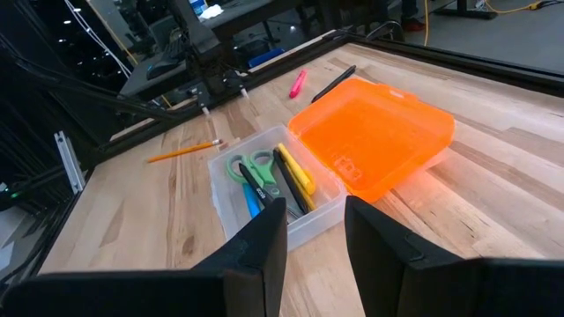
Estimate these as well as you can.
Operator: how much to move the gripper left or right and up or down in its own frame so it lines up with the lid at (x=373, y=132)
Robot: 4.2 in right and 1.9 in down
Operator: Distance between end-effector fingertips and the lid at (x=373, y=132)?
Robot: 12.1 in
